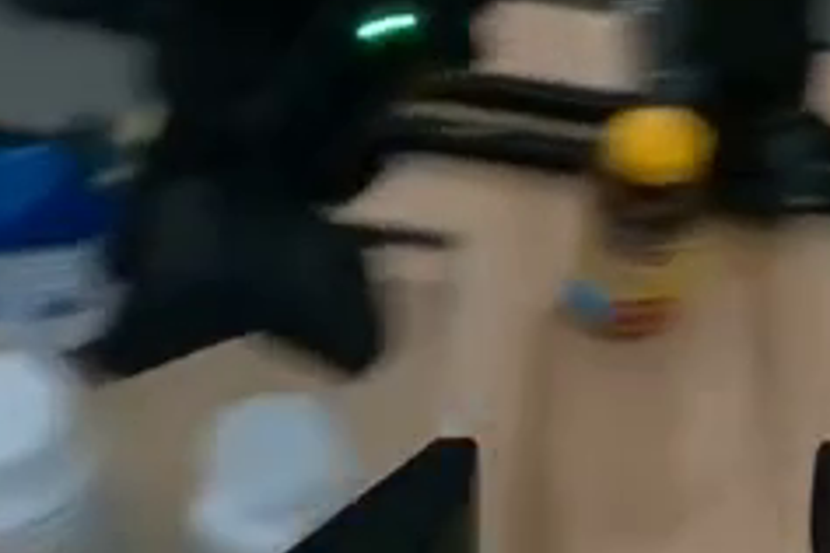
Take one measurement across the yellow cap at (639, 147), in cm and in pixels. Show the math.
Real size ≈ 6.2 cm
Edges: (600, 147), (712, 147)
Size in the image = 712 - 600 = 112 px
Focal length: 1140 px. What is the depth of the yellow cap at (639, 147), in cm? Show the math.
Distance = focal length · real size / size in the image = 1140 · 6.2 / 112 = 63.1 cm
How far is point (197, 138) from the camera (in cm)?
26.9
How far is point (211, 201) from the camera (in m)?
0.243
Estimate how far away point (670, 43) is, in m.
0.857
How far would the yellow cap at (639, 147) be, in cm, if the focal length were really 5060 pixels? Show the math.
Distance = focal length · real size / size in the image = 5060 · 6.2 / 112 = 280.1 cm
